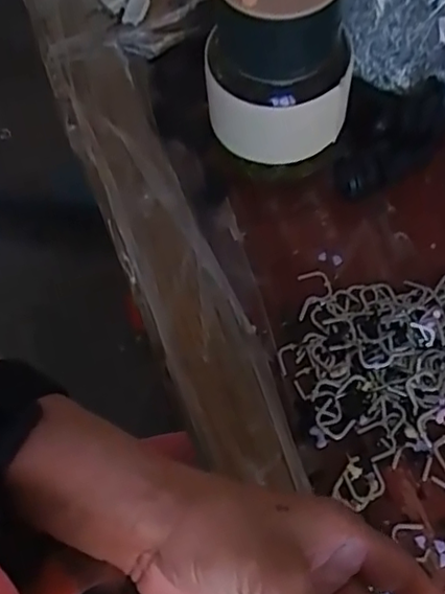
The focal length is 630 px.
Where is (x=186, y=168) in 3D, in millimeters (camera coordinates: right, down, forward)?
(-22, -78, 411)

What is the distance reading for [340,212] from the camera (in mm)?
391

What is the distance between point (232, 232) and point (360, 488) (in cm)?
16.7

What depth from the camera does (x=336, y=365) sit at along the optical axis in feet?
1.114

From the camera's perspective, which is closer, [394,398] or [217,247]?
[394,398]

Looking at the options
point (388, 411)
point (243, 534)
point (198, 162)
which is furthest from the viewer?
point (198, 162)

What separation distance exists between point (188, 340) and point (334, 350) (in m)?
0.080

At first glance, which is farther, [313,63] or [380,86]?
[380,86]

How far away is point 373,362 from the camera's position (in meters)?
0.337

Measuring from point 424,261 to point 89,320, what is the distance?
1186 millimetres

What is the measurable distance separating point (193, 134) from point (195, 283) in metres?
0.119

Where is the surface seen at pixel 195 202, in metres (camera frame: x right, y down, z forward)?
(-0.016, -0.055, 0.393)

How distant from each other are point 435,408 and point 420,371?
2.1 cm

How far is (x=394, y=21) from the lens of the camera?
391 mm

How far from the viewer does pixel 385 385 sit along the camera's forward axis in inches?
13.10

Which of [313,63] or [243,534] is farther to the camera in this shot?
[313,63]

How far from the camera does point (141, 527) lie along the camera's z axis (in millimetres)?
212

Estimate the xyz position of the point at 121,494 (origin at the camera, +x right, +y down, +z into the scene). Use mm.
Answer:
(-35, 69, 214)

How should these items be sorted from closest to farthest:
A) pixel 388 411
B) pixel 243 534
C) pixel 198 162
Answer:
pixel 243 534
pixel 388 411
pixel 198 162

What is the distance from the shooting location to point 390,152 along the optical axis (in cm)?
38.7

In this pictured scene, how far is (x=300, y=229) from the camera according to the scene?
1.274ft

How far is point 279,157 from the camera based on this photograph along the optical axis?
368 millimetres

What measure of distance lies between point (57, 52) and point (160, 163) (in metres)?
0.112
